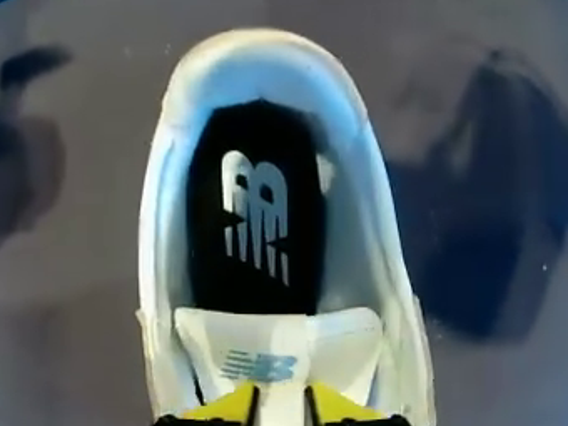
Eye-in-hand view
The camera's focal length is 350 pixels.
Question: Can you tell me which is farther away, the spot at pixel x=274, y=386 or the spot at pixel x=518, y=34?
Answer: Of the spot at pixel x=274, y=386 and the spot at pixel x=518, y=34, the one sitting further away is the spot at pixel x=518, y=34.

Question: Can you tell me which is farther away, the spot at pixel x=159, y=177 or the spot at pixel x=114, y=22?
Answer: Of the spot at pixel x=159, y=177 and the spot at pixel x=114, y=22, the one sitting further away is the spot at pixel x=114, y=22.

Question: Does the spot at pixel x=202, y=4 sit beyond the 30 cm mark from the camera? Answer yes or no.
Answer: No

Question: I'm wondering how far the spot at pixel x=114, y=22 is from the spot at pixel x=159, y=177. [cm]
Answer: Measured in 3D, the distance from the spot at pixel x=159, y=177 to the spot at pixel x=114, y=22 is 15.7 cm.

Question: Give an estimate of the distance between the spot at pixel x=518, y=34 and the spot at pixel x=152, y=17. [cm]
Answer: As the crow flies, the spot at pixel x=518, y=34 to the spot at pixel x=152, y=17 is 25.3 cm.

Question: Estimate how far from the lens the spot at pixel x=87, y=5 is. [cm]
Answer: From the viewpoint of this photo, the spot at pixel x=87, y=5 is 18.4 cm away.

